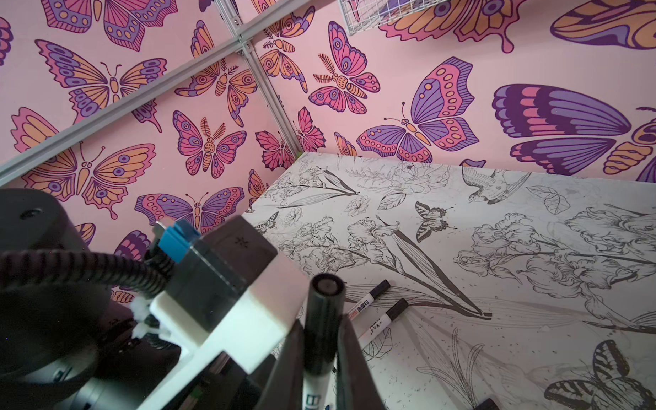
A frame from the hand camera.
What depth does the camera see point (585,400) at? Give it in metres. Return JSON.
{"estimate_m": 0.245}

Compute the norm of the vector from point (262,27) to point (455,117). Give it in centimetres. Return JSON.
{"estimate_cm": 51.3}

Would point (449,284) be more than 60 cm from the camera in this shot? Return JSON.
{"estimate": false}

